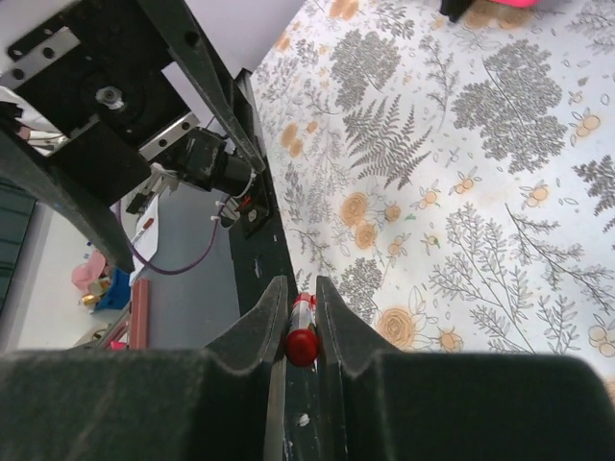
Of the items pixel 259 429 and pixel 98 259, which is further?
pixel 98 259

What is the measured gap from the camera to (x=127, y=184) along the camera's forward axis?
258 millimetres

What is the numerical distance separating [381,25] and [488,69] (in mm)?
197

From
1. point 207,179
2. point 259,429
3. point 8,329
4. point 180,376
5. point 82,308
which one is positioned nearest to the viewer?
point 180,376

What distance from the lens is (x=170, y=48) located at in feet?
0.682

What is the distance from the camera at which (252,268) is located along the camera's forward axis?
555 mm

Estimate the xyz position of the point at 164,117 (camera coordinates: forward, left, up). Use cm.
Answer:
(25.9, 9.9, 8.1)

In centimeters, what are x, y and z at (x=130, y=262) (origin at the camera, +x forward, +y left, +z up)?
(21.4, 10.1, -1.6)

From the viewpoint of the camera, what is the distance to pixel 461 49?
14.89 inches

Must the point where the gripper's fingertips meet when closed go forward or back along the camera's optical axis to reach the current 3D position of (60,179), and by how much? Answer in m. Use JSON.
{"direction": "forward", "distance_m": 0.063}

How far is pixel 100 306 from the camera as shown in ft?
7.476

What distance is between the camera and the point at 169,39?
0.205 meters

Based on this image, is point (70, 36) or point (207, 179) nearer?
point (70, 36)

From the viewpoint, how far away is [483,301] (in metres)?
0.292

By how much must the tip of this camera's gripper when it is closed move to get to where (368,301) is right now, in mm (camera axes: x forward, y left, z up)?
(228, -62, -47)

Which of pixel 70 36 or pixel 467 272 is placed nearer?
pixel 70 36

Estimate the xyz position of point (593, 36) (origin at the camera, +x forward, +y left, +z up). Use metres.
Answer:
(0.286, -0.218, 0.152)

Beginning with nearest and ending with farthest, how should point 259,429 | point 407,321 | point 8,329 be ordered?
point 259,429 → point 407,321 → point 8,329

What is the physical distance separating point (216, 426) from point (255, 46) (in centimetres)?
82.5

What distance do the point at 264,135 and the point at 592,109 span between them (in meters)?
0.474

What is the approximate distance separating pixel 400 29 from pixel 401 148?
170 mm

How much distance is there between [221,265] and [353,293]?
0.304m

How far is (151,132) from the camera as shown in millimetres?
261

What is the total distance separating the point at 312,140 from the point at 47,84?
356 mm

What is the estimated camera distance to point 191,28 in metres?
0.207

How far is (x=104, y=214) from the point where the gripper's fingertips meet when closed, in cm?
15.4

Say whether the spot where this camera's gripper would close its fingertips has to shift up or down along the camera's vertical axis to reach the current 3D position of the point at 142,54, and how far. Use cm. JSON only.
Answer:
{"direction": "up", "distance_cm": 12.7}
